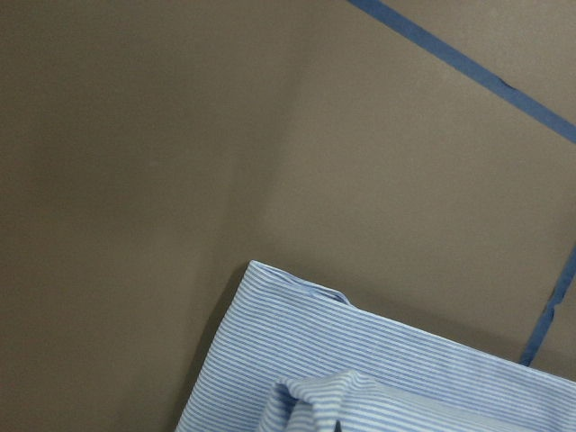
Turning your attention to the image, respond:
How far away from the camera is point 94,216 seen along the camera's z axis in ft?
0.72

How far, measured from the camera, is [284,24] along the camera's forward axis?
9.05 inches

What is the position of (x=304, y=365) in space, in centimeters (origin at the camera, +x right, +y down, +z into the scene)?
(0.9, 7.9, 22.6)

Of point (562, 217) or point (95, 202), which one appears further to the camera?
point (562, 217)

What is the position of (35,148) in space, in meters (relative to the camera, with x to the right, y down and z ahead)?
(-0.129, -0.036, 0.212)

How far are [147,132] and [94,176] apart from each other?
3.6cm

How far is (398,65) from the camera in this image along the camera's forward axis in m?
0.24

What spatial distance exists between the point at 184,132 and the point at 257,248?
7.4cm

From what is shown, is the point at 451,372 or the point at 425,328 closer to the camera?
the point at 451,372

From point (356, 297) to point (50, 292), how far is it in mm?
165

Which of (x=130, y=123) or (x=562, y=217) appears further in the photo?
(x=562, y=217)

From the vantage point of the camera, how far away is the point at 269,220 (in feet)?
0.77

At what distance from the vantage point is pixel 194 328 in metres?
0.23

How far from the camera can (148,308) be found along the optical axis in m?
0.23

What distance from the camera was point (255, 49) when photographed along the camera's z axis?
22.8 cm

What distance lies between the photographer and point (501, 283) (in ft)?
0.85

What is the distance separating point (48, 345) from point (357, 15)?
245 mm

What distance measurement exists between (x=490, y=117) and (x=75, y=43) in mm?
235

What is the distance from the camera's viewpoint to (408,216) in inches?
9.71

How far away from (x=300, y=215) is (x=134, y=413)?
0.14 metres

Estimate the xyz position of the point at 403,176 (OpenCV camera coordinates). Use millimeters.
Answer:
(67, -24, 245)
